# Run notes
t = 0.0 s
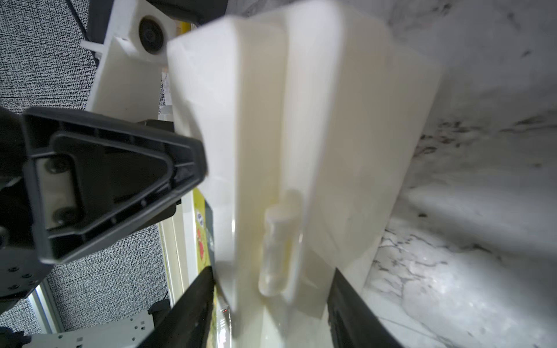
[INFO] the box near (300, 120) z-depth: 0.05 m
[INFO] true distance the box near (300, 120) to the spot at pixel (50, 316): 1.00 m
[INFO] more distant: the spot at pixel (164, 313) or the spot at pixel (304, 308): the spot at pixel (164, 313)
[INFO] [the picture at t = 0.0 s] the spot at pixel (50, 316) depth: 0.61 m
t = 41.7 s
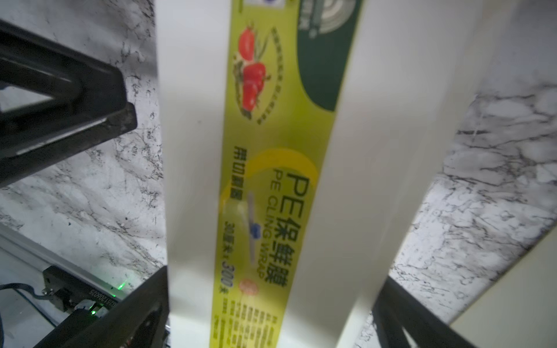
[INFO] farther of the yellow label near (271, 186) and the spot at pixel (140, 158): the spot at pixel (140, 158)
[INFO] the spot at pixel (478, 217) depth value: 0.13 m
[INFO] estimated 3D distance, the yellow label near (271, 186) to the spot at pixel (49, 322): 0.48 m
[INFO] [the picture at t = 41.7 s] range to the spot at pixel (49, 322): 0.30 m
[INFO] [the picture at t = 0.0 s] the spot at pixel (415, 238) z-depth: 0.10 m
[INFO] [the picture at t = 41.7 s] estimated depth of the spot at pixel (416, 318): 0.07 m
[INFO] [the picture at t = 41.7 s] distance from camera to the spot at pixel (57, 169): 0.21 m
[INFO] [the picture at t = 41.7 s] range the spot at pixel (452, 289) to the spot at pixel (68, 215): 0.39 m
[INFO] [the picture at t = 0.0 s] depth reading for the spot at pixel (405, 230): 0.10 m
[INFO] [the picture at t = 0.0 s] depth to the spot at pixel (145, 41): 0.10 m
